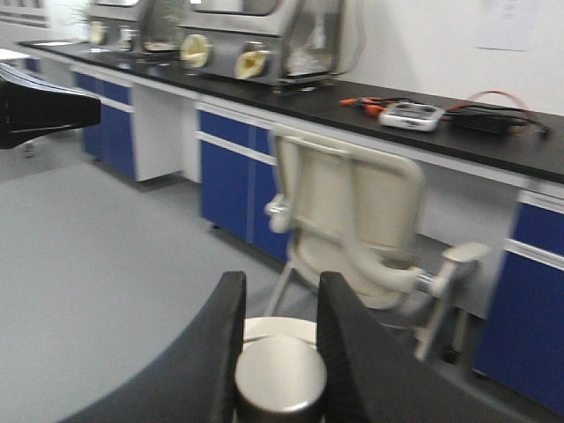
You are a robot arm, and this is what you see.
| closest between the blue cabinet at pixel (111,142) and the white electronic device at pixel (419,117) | The white electronic device. |
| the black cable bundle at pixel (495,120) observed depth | 1344 millimetres. |
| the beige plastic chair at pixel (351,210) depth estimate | 960 millimetres. |
